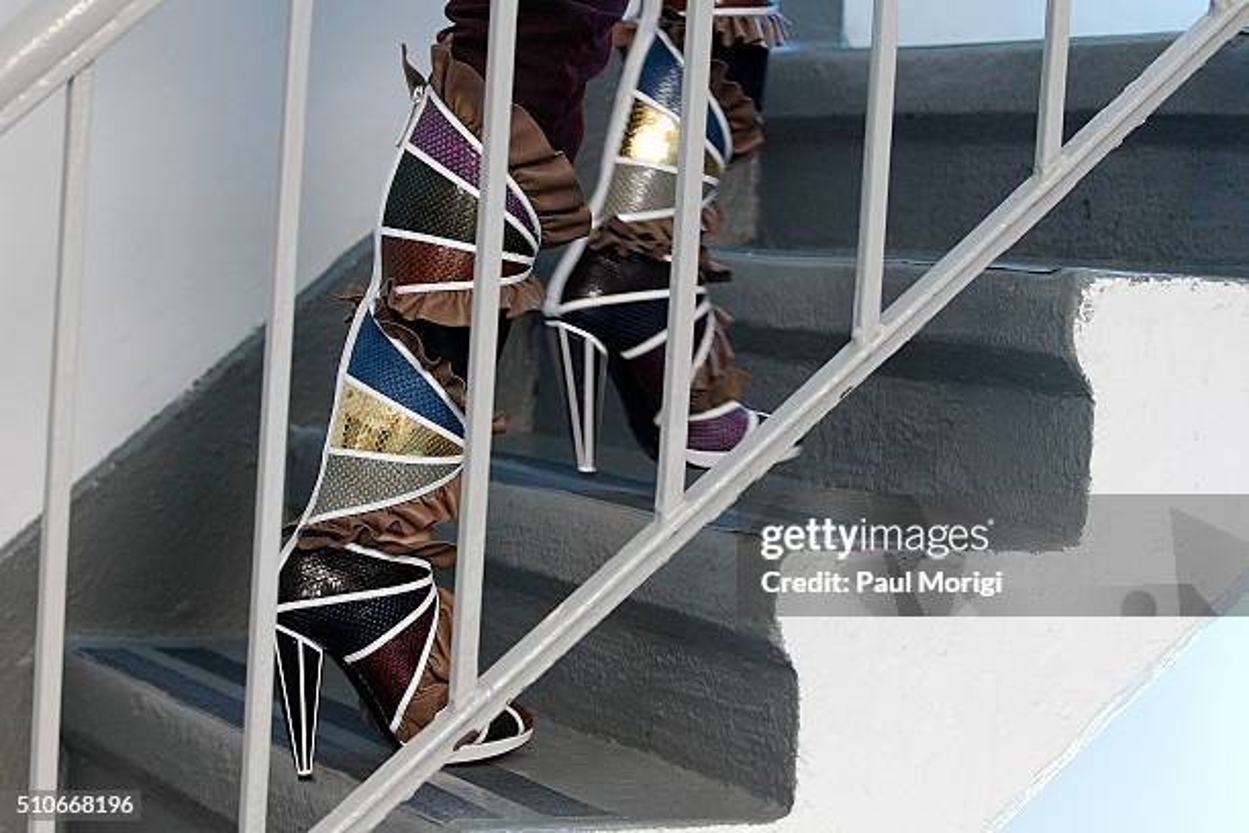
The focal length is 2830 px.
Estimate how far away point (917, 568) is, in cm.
176.5
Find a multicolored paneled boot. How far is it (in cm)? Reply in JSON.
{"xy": [413, 425], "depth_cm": 178.4}
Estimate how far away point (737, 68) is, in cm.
211.7
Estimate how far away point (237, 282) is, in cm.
227.7
